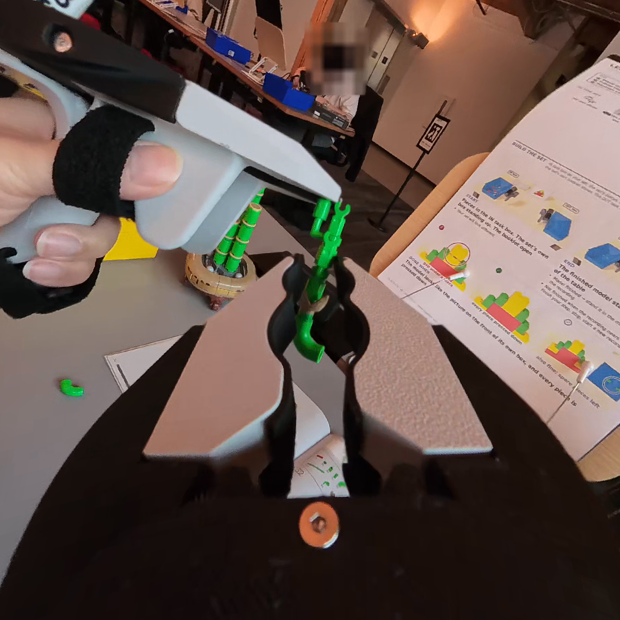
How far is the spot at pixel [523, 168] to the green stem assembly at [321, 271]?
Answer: approx 0.374 meters
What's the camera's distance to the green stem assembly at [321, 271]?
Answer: Approximately 0.137 meters.
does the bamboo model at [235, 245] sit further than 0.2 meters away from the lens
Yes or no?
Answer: Yes
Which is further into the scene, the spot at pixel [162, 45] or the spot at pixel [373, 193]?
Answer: That's the spot at pixel [373, 193].
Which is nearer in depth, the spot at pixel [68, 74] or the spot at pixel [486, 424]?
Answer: That's the spot at pixel [486, 424].
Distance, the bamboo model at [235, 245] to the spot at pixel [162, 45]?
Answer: I get 3.763 meters.
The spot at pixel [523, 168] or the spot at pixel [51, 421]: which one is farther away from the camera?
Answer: The spot at pixel [523, 168].
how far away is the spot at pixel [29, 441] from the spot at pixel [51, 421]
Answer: 0.020 meters
